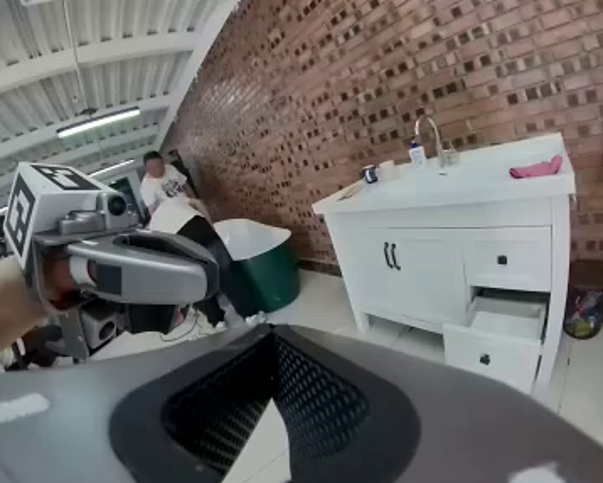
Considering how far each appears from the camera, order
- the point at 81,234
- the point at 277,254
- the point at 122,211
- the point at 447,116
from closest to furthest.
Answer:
1. the point at 81,234
2. the point at 122,211
3. the point at 447,116
4. the point at 277,254

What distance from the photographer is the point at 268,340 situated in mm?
102

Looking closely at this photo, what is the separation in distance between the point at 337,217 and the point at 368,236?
7.65 inches

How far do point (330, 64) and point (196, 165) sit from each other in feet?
9.15

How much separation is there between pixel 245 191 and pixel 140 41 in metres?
2.12

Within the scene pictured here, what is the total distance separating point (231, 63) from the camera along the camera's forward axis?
2004 mm

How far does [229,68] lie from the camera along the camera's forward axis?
206.0 cm

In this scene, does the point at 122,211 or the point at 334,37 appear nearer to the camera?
the point at 122,211

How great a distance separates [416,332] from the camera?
4.266ft

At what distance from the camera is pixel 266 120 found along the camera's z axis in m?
2.01

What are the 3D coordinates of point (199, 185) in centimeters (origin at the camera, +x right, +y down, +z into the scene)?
(-159.2, -84.6, 370.1)

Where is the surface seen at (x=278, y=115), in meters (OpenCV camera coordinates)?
(-0.176, -1.022, 1.888)

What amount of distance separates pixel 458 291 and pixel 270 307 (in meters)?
1.41

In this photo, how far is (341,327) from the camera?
5.304 ft

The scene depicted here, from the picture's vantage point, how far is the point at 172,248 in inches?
6.60

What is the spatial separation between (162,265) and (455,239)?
97.2 centimetres

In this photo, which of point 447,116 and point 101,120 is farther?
point 101,120

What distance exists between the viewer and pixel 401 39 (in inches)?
40.10

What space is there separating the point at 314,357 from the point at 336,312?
1777mm

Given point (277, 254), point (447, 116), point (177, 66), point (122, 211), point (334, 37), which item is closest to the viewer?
point (122, 211)

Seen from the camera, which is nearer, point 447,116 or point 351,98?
point 447,116

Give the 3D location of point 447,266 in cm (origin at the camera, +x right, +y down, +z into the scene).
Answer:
(56.3, 10.9, 93.3)

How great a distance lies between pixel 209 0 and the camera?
1.86 metres
